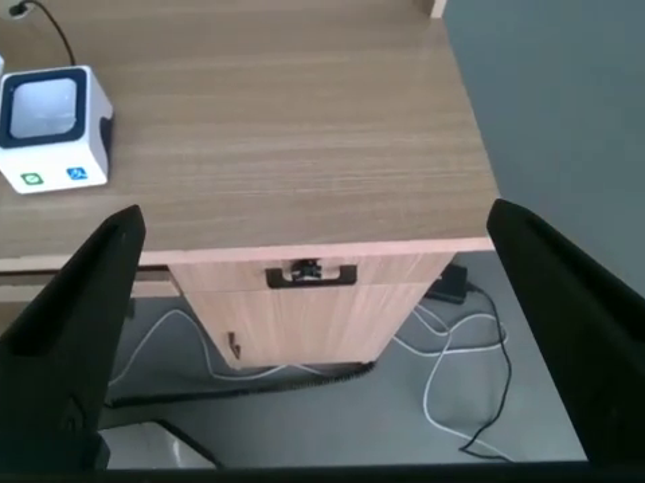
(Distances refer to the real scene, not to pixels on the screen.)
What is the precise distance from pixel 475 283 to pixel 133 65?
104.6 cm

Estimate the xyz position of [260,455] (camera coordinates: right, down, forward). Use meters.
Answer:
(-0.147, 0.497, 1.004)

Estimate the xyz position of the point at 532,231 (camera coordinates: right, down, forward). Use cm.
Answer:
(4.8, -0.2, 10.6)

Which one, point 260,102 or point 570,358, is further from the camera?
point 260,102

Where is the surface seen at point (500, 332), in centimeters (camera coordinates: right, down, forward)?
(46.4, 24.0, 120.7)

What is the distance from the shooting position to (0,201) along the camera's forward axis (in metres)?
0.421

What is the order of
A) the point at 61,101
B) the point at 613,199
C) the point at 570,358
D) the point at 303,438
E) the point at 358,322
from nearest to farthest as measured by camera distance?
the point at 570,358, the point at 61,101, the point at 358,322, the point at 303,438, the point at 613,199

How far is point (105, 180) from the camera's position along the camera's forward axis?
1.424 ft

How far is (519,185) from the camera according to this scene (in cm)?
137.2

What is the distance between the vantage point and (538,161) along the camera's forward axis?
4.663ft

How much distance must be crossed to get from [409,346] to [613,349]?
1131mm

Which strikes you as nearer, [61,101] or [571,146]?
[61,101]

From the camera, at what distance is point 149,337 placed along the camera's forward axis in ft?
3.411

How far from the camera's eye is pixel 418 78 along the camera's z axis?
1.822 ft

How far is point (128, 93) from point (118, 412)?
80.3 centimetres

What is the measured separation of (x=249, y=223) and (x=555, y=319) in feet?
1.201

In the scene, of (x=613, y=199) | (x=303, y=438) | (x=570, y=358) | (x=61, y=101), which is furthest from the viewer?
(x=613, y=199)

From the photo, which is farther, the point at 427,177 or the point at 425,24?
the point at 425,24

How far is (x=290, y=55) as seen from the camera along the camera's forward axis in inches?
21.90

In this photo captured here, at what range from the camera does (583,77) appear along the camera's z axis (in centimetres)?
162.1

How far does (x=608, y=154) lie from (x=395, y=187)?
4.215 feet

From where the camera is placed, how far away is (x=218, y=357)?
1.045 meters

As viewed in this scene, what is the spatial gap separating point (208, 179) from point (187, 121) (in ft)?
0.286
